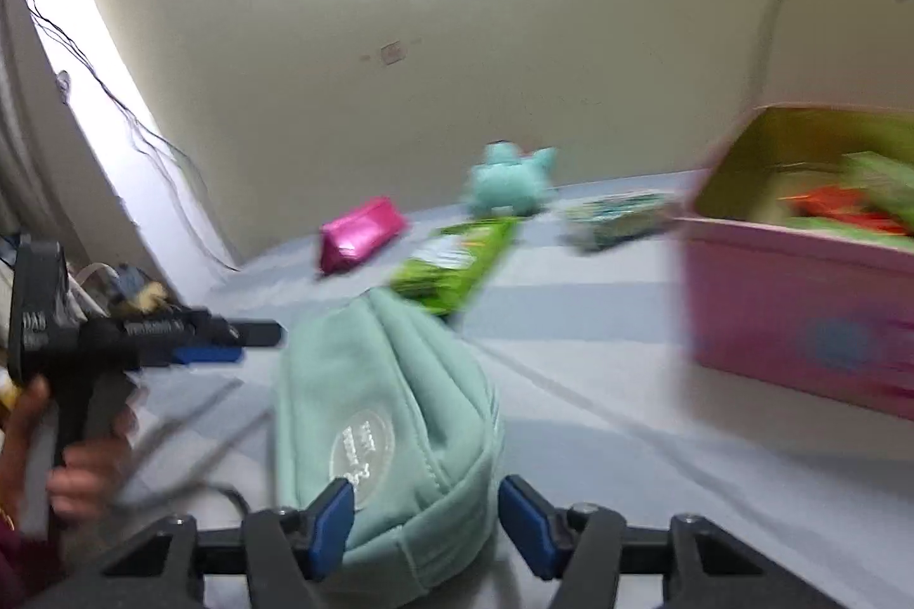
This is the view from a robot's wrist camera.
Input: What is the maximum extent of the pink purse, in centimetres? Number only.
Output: 11.1
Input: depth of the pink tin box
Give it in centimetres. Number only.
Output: 14.3
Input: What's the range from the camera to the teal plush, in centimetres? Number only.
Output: 44.1
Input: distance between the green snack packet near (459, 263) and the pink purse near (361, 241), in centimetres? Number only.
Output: 17.4
